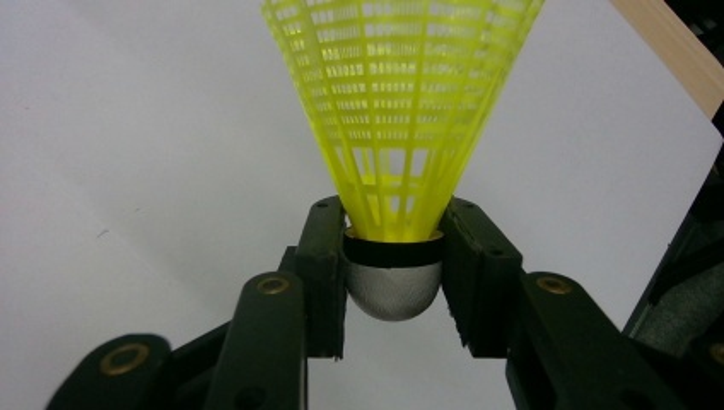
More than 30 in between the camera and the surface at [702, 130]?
No
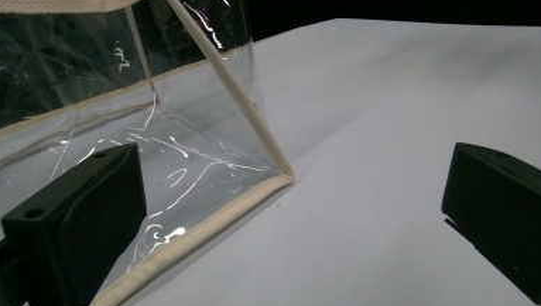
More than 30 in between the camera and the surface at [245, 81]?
No
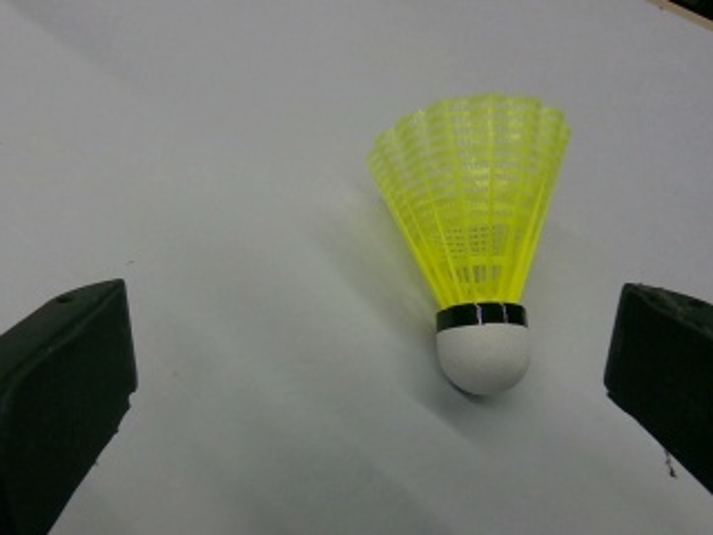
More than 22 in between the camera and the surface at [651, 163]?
No
